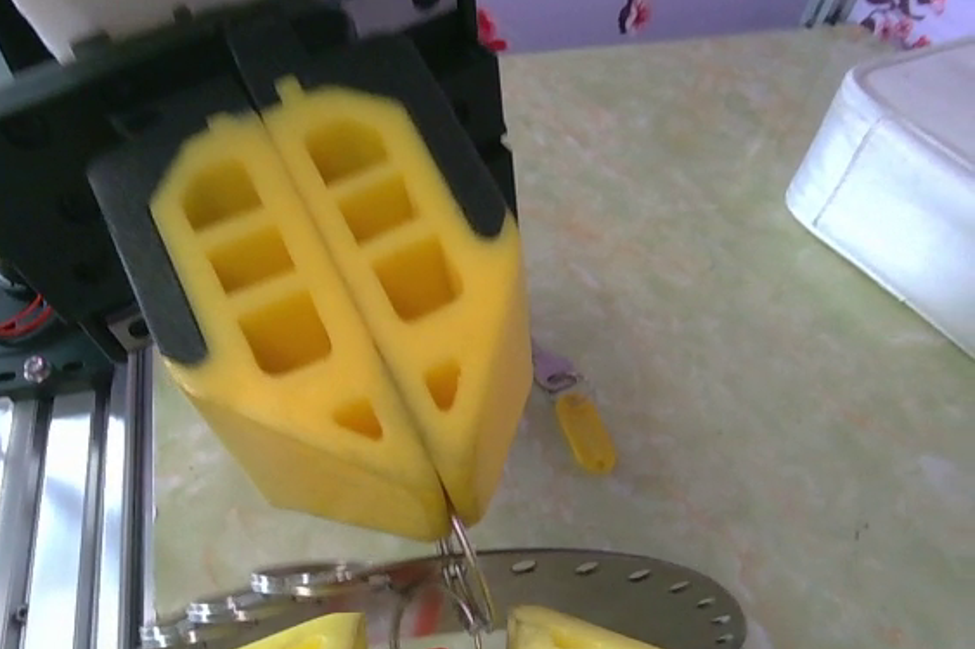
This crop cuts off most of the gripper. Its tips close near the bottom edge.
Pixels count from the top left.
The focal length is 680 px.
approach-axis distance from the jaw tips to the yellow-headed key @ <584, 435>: 24.2cm
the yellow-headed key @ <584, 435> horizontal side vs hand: right
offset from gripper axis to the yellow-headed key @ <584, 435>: right 8.2cm and down 10.4cm
